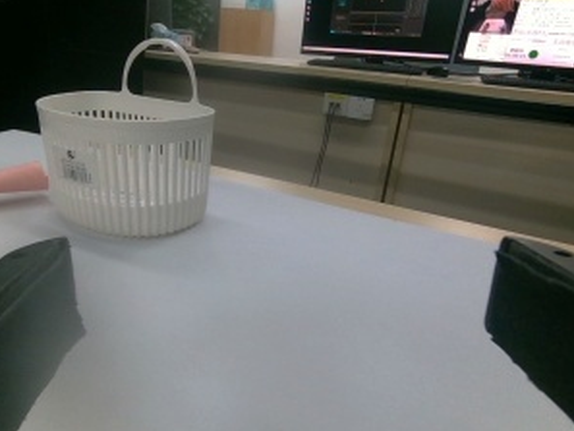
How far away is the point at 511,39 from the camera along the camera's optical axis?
5.049ft

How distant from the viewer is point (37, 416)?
17.8 centimetres

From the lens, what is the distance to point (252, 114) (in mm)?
1633

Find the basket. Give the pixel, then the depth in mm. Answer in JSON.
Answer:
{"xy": [126, 165], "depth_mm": 311}

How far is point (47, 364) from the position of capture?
0.071m

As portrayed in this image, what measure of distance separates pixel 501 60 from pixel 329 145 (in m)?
0.666

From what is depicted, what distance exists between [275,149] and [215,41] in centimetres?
108.6

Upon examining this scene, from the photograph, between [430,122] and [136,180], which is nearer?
[136,180]

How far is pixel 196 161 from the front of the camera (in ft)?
1.141

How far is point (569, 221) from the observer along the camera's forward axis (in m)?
1.399

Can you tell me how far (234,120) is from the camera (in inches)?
65.69

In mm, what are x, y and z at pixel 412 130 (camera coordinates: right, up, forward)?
(417, 286, 1470)

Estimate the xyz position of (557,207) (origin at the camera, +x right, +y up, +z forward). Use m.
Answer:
(0.834, 0.023, 1.396)

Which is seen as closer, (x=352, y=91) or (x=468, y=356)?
(x=468, y=356)

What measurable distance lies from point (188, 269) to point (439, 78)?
136.1 cm

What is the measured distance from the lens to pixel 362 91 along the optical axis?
144.8cm

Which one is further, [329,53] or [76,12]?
[329,53]

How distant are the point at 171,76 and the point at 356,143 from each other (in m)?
0.764
